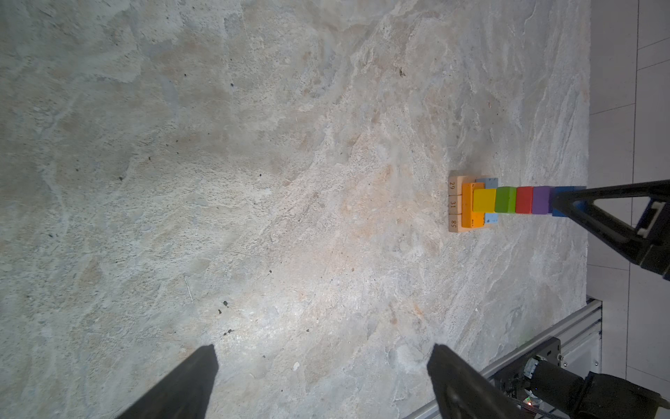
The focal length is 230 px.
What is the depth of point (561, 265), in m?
0.494
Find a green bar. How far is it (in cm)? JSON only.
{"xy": [506, 192], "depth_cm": 30.3}
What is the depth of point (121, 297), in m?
0.191
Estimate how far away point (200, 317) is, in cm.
21.5
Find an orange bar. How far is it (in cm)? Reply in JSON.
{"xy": [473, 219], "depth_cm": 32.7}
